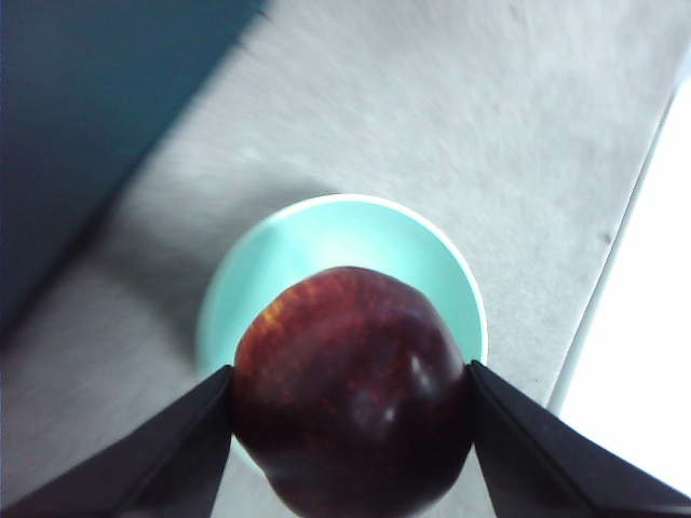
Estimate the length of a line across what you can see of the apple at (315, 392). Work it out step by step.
Physical size ≈ 5.2 cm
Opposite edges: (233, 392), (469, 392)
Size in pixels = 469 - 233 = 236 px
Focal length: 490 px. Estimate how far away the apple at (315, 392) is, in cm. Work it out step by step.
Depth = focal length · physical size / size in pixels = 490 · 5.2 / 236 = 10.8 cm
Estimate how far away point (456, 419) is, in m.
0.10
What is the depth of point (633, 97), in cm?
34.0
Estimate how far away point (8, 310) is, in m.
0.22
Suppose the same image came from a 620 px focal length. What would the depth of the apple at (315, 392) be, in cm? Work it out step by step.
Depth = focal length · physical size / size in pixels = 620 · 5.2 / 236 = 13.7 cm
